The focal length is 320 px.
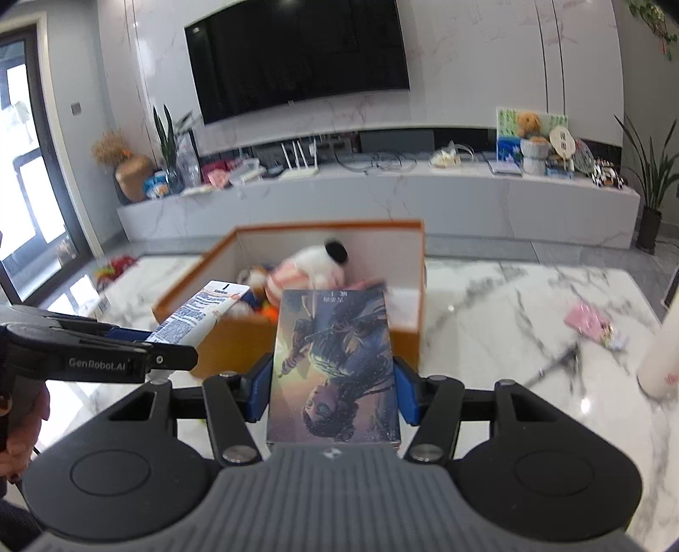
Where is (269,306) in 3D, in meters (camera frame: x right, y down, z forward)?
(-0.088, 0.028, 0.422)

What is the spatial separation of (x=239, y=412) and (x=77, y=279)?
8.752 ft

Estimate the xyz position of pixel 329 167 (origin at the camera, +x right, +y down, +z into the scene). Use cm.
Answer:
(-2.7, -61.7, 158.7)

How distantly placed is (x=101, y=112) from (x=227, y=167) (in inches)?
54.41

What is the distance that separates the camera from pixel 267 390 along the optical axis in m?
0.115

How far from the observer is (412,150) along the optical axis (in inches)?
60.69

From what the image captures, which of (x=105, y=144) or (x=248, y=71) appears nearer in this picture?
(x=248, y=71)

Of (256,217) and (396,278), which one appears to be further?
(256,217)

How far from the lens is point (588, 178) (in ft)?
3.668

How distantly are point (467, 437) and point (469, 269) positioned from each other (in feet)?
1.009

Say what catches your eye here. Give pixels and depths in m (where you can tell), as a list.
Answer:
- pink packet (590,321): 0.341 m
- marble table (509,323): 0.382 m
- white bottle (660,361)
- tube (199,314): 0.233 m
- illustrated book (335,365): 0.125 m
- orange box (408,335): 0.246 m

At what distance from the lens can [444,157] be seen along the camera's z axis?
136.4cm

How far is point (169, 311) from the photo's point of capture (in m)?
0.351

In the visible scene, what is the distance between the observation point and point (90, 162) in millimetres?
1830

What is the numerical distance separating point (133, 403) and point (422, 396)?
0.089 m

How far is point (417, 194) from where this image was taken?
1.378 metres

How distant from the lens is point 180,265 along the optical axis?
2.253 feet

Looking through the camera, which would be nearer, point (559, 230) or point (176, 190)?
point (559, 230)
